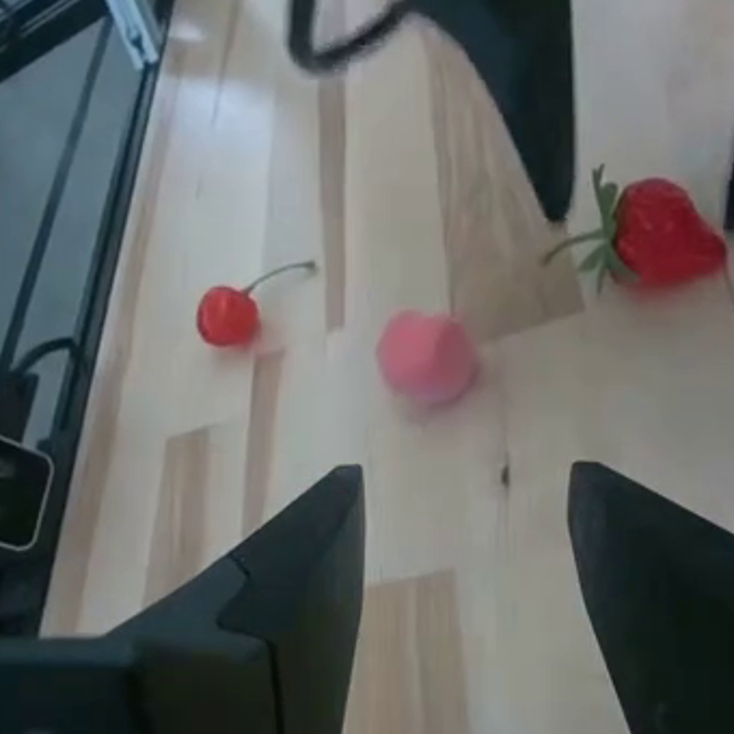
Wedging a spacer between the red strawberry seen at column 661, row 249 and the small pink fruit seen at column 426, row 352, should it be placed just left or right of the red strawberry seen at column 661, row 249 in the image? left
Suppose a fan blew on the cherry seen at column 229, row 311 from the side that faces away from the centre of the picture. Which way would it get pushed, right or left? right
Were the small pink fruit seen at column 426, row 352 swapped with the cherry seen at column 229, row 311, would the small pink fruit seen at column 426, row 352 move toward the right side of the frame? no
